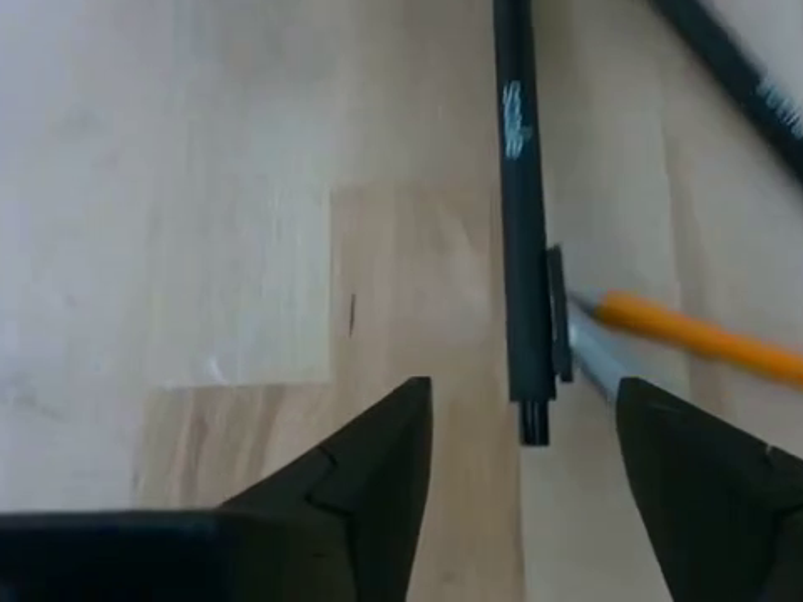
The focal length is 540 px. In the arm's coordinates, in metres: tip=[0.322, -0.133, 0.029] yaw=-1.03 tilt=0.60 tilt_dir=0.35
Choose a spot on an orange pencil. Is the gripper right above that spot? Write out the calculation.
Orange pencil: pixel (777, 362)
Where the gripper would land: (499, 409)
Gap right in the picture ~ 0.069 m
Gap up in the picture ~ 0.011 m
Picture right, in the arm's axes = (cos(yaw), sin(yaw)) = (cos(-1.03), sin(-1.03)) = (0.515, -0.857)
Picture up, in the arm's axes = (-sin(yaw), cos(yaw)) = (0.857, 0.515)
Move = gap right * picture right + gap up * picture up = 0.069 * (0.515, -0.857) + 0.011 * (0.857, 0.515) = (0.045, -0.053) m
Target = tip + move = (0.322, -0.133) + (0.045, -0.053) = (0.367, -0.186) m
Length of the move = sqrt(0.045**2 + (-0.053)**2) = 0.070 m
Lined up (within 0.02 m)? 0.070 >= 0.02, so no
